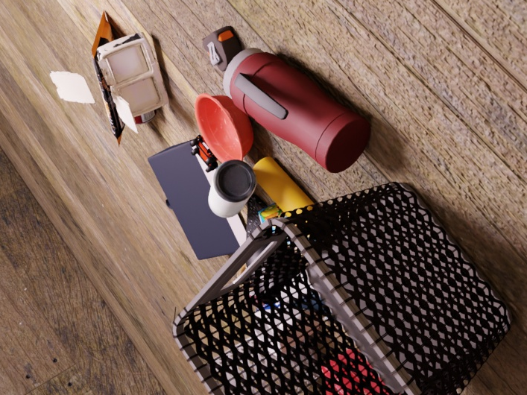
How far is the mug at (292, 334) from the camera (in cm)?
123.5
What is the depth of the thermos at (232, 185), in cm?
112.2
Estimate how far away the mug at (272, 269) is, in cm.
120.7
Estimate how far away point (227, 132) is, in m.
1.07
